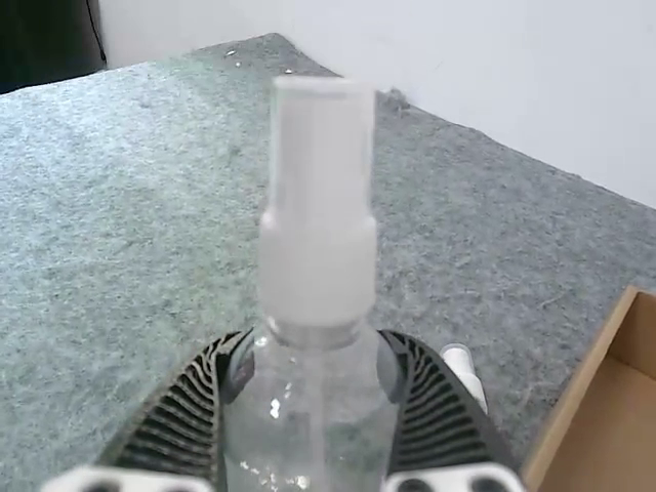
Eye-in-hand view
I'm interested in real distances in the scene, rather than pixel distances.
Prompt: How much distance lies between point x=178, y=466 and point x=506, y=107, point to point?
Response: It's about 46.6 centimetres.

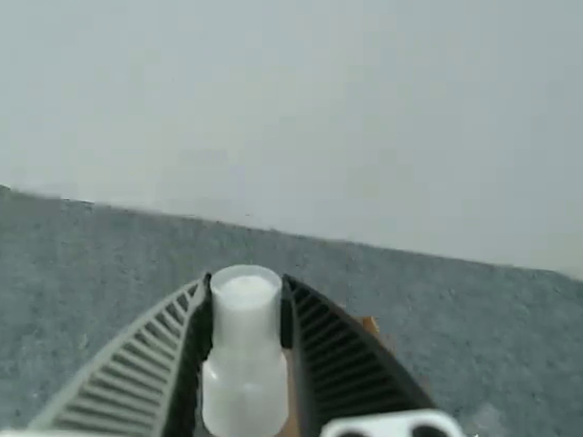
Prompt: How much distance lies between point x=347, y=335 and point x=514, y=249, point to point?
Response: It's about 60.4 centimetres.

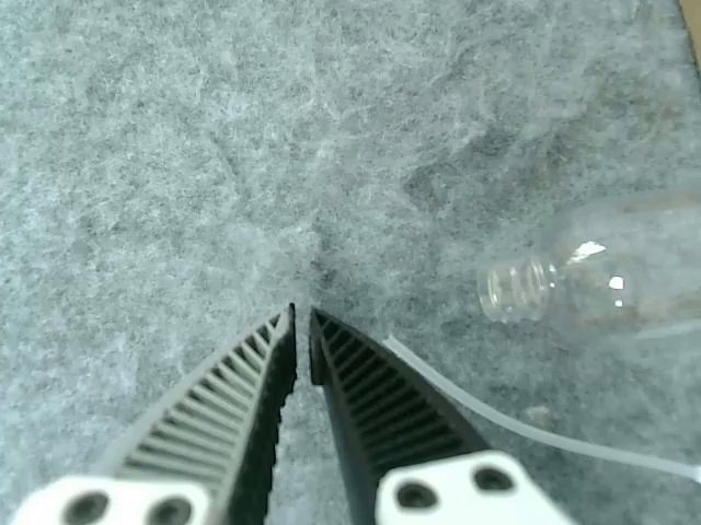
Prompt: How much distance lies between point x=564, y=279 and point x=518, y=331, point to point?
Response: It's about 2.3 centimetres.

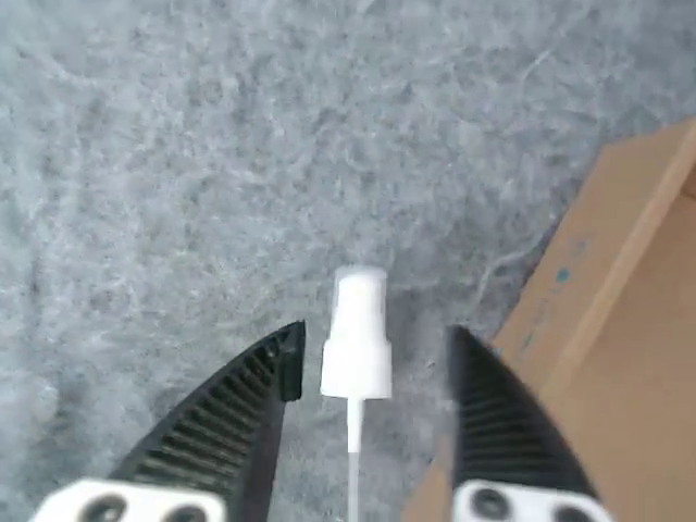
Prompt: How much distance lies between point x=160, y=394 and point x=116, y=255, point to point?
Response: It's about 5.9 centimetres.

